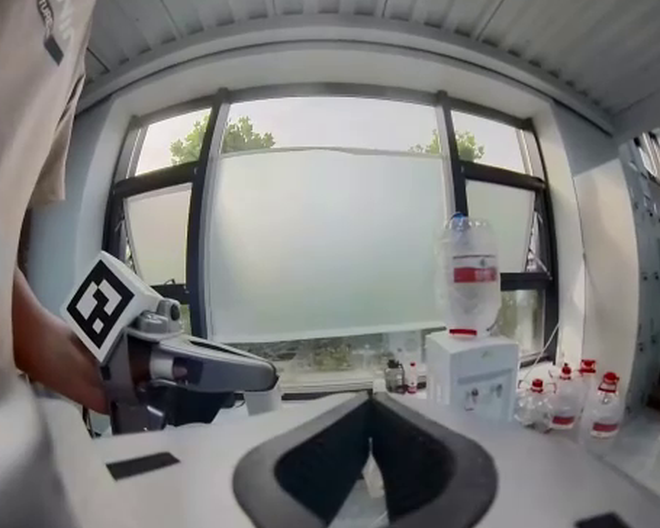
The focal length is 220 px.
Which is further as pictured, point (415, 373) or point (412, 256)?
point (412, 256)

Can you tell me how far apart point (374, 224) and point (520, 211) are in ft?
4.02

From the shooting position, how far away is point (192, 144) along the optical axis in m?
1.46

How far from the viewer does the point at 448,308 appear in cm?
73.1

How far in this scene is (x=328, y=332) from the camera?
1.33m

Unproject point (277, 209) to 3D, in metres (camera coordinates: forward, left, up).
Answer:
(1.410, 0.337, 0.347)

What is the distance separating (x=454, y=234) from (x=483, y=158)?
1256mm

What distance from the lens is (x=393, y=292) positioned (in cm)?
132.4

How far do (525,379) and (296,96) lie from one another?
2.57 metres

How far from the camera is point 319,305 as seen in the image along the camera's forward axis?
1344 mm

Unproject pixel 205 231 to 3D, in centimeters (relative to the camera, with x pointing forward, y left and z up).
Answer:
(137.8, 81.0, 21.6)

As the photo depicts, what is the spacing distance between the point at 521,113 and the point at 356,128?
61.05 inches

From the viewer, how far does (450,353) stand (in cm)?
62.6

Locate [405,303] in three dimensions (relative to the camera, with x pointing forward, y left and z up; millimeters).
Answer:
(1313, -475, -253)

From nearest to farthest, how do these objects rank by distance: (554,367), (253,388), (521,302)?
(253,388) < (554,367) < (521,302)

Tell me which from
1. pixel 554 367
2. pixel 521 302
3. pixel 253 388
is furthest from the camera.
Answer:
pixel 521 302

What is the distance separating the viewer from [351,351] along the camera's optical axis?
4.502 feet

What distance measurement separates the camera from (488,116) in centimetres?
139.6

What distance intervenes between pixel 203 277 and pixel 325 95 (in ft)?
5.04

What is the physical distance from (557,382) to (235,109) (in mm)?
2876

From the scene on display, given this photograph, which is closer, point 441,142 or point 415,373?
point 415,373

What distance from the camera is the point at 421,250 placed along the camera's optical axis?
133.4 centimetres
